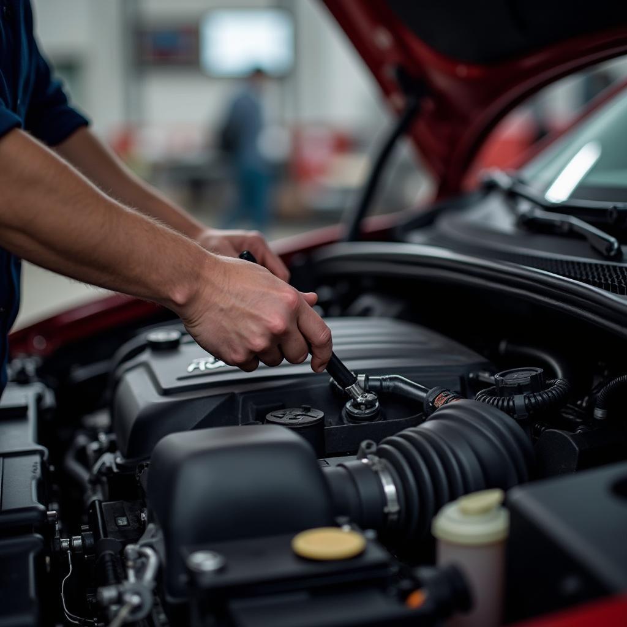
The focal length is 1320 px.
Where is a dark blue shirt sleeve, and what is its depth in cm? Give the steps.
Position in the image: (50, 107)
Opposite edges: (35, 45), (59, 142)
Apparent size = √((59 - 35)² + (142 - 45)²) = 100 px
True size ≈ 15.5 cm
Depth = focal length × true size / apparent size = 1320 × 15.5 / 100 = 204.6 cm
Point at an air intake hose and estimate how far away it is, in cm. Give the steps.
Position in the image: (429, 468)
Opposite edges: (335, 505), (523, 432)
Apparent size = √((523 - 335)² + (505 - 432)²) = 202 px
True size ≈ 22.1 cm
Depth = focal length × true size / apparent size = 1320 × 22.1 / 202 = 144.4 cm
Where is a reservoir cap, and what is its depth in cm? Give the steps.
Position in the image: (473, 519)
Opposite edges: (431, 529), (507, 511)
Apparent size = √((507 - 431)² + (529 - 511)²) = 78 px
True size ≈ 7.8 cm
Depth = focal length × true size / apparent size = 1320 × 7.8 / 78 = 132.0 cm
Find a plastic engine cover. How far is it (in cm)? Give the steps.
Position in the image: (266, 390)
Opposite edges: (112, 409), (482, 359)
Apparent size = √((482 - 112)² + (409 - 359)²) = 373 px
True size ≈ 48.5 cm
Depth = focal length × true size / apparent size = 1320 × 48.5 / 373 = 171.6 cm
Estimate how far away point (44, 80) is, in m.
2.009
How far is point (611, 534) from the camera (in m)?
1.230
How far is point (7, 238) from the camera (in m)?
1.481
